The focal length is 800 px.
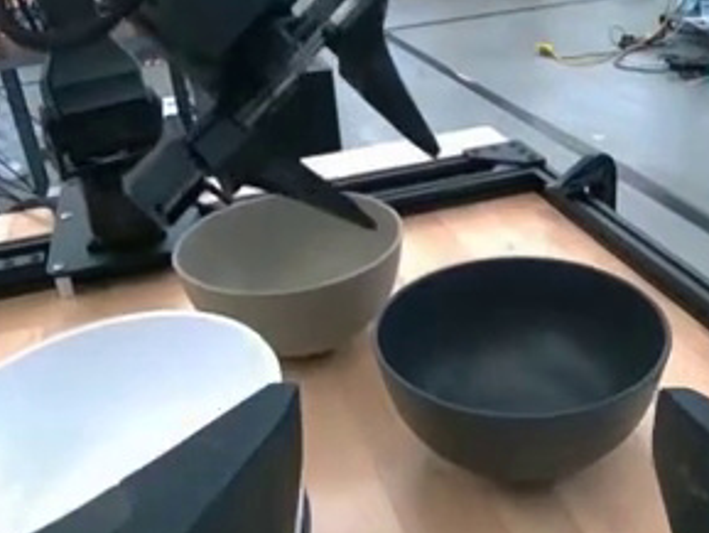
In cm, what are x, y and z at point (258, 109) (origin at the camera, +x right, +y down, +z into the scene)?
(-4.6, -7.6, 38.8)

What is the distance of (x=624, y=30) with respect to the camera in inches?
166.40

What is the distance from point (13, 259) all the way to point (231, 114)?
37.7cm

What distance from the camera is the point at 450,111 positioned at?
344.9 cm

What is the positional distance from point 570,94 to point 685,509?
3637 millimetres

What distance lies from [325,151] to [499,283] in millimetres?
1882

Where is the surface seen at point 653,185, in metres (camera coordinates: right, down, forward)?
(1.014, -0.274, 2.629)

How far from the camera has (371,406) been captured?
1.568 ft

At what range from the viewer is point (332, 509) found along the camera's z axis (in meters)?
0.407

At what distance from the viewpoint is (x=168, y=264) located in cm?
66.4

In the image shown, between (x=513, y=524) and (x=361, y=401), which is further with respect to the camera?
(x=361, y=401)

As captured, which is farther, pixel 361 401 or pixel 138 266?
pixel 138 266

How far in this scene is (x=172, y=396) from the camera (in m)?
0.349

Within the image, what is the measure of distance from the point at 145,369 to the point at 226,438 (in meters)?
0.276

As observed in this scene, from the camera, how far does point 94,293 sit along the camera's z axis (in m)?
0.644

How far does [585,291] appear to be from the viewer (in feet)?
1.511

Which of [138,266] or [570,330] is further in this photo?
[138,266]
